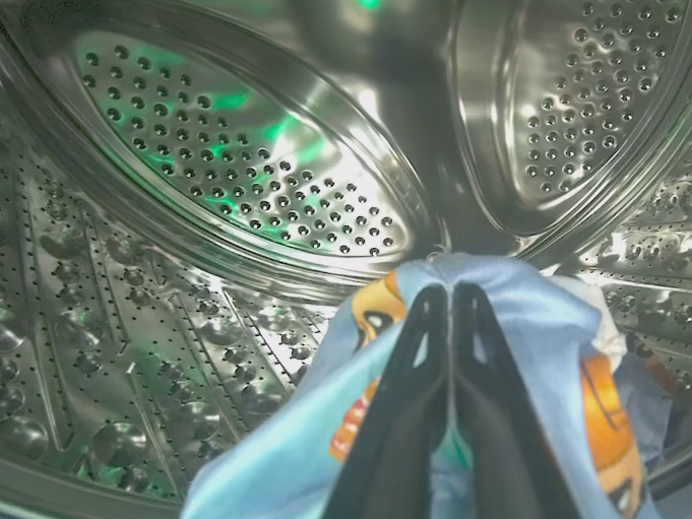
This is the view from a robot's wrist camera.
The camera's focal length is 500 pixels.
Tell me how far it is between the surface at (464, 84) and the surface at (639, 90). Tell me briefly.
14.8 cm
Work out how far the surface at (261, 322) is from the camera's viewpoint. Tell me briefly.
Estimated at 45.0 cm.
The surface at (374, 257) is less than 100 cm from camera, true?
yes
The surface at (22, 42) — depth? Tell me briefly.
38.2 cm or so.
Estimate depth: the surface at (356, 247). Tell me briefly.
About 47.5 cm from the camera.
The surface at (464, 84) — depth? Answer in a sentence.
I'd estimate 35.0 cm.
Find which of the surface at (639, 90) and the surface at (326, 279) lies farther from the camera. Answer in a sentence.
I think the surface at (326, 279).
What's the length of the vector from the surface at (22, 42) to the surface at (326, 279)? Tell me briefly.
Approximately 28.8 cm.
